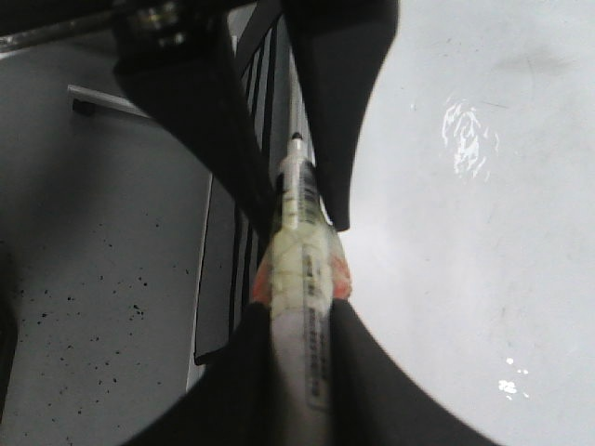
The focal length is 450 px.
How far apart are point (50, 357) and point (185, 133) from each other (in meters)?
1.014

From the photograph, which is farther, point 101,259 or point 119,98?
point 119,98

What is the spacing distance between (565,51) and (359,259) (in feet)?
0.569

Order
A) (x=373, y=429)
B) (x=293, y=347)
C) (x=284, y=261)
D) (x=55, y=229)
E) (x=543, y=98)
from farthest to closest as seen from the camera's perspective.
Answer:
(x=55, y=229) > (x=543, y=98) > (x=284, y=261) > (x=293, y=347) > (x=373, y=429)

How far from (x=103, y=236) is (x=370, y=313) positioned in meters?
0.946

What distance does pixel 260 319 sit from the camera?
103 mm

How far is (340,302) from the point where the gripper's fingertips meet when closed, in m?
0.013

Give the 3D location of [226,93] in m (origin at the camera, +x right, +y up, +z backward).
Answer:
(-0.016, 0.026, -0.100)

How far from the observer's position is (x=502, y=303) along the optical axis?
0.239 m

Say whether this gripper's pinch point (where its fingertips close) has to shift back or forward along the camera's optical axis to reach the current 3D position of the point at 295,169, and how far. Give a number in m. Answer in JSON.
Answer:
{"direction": "forward", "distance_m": 0.025}

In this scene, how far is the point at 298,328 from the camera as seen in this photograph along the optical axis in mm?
97

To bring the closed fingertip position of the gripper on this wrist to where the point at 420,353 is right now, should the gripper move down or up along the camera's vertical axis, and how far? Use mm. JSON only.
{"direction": "down", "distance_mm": 45}

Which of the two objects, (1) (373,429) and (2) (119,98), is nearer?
(1) (373,429)

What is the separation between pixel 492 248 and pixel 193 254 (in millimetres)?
967

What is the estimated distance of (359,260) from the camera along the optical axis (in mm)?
285

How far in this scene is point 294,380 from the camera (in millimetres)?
88

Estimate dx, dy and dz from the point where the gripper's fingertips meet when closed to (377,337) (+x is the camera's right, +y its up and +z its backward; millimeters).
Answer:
(44, -40, -147)

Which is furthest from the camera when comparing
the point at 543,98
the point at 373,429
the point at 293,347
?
the point at 543,98

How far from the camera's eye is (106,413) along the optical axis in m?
0.947

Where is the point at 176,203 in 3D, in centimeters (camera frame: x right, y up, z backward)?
(-32.0, 2.4, -116.8)

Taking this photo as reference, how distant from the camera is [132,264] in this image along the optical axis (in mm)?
1075

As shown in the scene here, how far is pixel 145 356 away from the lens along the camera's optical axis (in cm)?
101.5

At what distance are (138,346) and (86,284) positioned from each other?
0.583 feet

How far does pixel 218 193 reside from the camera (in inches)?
25.90

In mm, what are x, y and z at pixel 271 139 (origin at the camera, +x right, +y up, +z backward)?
(-31, 76, -472)

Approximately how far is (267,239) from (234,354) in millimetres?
53
